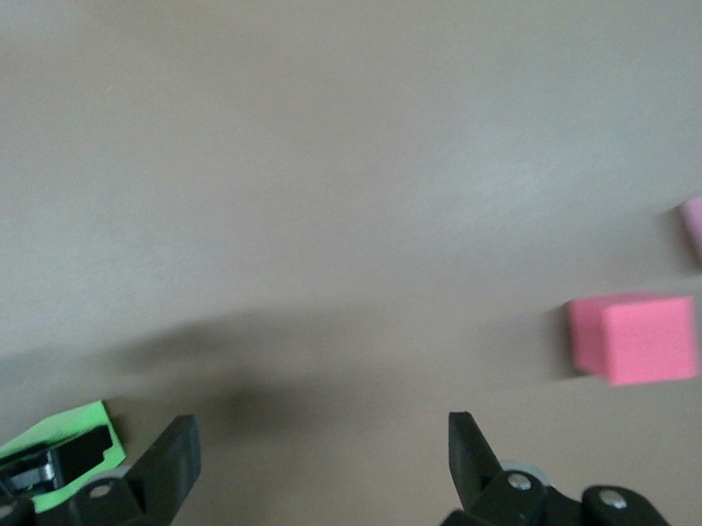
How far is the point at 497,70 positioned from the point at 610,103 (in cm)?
10.2

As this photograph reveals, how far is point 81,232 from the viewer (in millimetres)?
399

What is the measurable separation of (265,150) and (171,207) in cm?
10.3

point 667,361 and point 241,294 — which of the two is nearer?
point 667,361

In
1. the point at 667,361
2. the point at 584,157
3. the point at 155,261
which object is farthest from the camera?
the point at 155,261

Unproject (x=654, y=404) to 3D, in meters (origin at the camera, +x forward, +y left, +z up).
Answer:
(0.372, -0.266, -0.124)

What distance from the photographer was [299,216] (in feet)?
1.269

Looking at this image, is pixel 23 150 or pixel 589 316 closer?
pixel 589 316

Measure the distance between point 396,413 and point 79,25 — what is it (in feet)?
1.526

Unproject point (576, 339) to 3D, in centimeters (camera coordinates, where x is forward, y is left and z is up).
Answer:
(35.3, -18.6, -6.2)

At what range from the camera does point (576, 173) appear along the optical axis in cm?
37.0

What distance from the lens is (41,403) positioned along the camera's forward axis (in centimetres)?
40.7

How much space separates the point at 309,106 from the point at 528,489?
1.160ft

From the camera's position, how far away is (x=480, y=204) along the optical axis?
37.6 cm

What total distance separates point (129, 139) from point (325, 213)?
0.645 ft

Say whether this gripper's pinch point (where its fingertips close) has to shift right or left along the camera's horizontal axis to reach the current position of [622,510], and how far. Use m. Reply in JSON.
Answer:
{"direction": "right", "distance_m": 0.069}

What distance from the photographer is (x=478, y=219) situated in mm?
377

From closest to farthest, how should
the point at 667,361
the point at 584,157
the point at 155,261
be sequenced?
the point at 667,361
the point at 584,157
the point at 155,261

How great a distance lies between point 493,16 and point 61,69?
39.9 cm

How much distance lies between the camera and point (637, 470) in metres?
0.374

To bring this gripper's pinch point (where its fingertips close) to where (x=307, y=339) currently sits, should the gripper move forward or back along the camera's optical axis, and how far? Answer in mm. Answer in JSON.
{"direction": "forward", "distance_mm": 226}

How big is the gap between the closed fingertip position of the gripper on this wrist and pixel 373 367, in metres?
0.227

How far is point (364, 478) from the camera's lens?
15.35 inches

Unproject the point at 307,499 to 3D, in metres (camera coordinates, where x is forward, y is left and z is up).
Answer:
(0.394, 0.043, -0.219)

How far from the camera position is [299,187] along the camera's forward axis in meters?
0.386

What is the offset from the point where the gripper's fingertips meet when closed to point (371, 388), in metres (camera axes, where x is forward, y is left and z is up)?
(0.224, -0.027, -0.053)

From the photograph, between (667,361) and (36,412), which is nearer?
(667,361)
